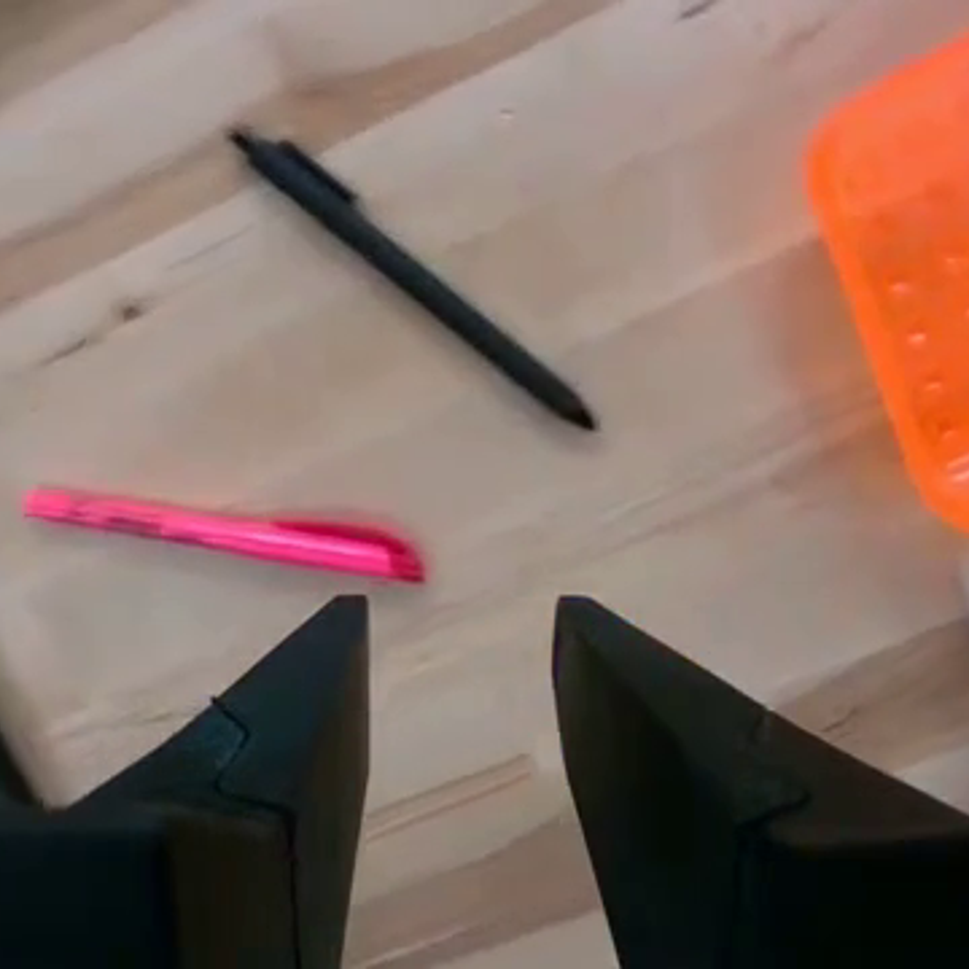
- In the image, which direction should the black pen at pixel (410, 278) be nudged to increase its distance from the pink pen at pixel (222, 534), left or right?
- Right.
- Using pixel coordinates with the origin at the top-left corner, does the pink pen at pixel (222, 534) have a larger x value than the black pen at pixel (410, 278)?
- No.
